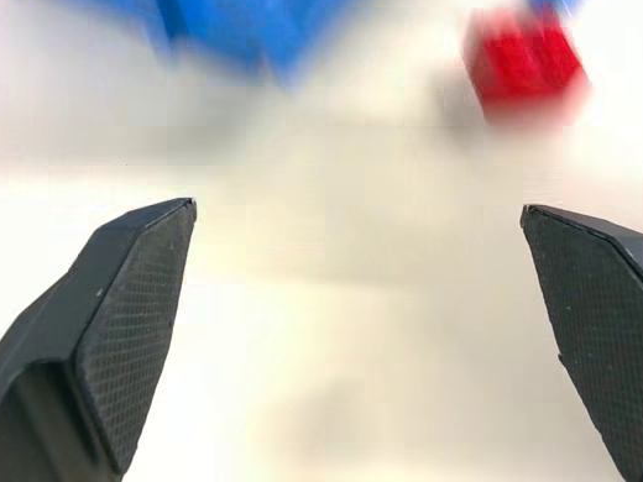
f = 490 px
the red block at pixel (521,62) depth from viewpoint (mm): 173
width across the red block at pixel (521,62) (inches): 1.4
